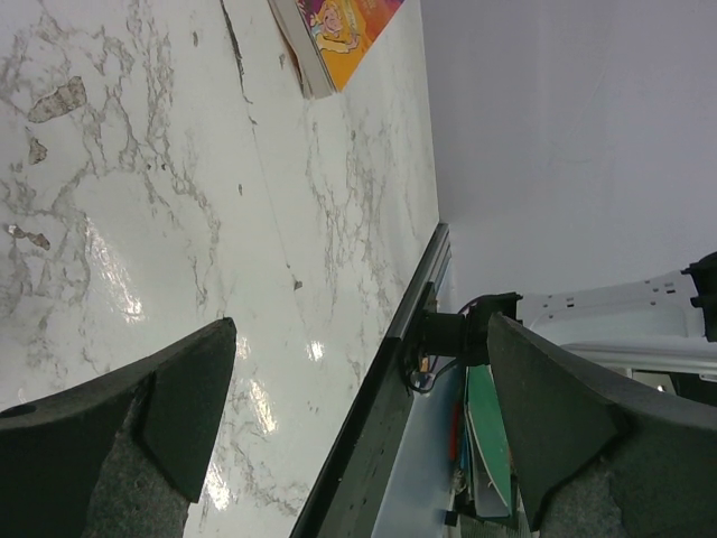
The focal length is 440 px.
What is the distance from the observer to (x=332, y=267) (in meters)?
0.37

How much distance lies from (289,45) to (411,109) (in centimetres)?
34.2

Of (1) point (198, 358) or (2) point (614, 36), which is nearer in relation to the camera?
(1) point (198, 358)

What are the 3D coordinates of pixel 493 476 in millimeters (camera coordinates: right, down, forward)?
(261, 418, 885)

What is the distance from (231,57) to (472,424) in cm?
80.9

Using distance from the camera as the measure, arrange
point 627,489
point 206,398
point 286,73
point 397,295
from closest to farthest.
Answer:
point 627,489 < point 206,398 < point 286,73 < point 397,295

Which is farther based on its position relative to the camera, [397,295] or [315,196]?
[397,295]

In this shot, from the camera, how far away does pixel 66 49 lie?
0.16 meters

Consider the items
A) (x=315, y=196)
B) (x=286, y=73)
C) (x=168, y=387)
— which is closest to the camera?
(x=168, y=387)

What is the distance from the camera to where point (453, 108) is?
0.77 m

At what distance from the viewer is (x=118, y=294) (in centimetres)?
17.9

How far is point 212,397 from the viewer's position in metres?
0.13

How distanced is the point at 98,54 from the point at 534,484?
0.21 m

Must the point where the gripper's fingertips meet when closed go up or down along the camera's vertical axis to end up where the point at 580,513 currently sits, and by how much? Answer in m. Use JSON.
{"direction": "down", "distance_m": 0.029}

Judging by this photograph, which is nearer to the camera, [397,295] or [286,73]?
[286,73]

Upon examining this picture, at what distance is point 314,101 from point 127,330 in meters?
0.23

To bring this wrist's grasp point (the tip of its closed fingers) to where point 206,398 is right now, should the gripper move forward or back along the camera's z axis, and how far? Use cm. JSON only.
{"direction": "back", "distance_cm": 2.7}

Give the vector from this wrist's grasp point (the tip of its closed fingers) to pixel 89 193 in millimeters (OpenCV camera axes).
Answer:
(-104, -48, 17)

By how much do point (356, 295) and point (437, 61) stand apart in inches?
19.99

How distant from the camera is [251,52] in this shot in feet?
0.86

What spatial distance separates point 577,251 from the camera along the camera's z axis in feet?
2.71

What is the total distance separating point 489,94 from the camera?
0.74m

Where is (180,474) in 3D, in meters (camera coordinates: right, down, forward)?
(-0.044, 0.049, 0.105)

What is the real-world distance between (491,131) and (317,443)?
24.56 inches

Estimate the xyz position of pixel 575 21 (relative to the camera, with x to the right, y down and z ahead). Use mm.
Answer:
(318, -377, 657)

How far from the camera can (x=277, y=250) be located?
0.957 feet

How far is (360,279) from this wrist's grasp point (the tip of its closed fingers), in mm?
287
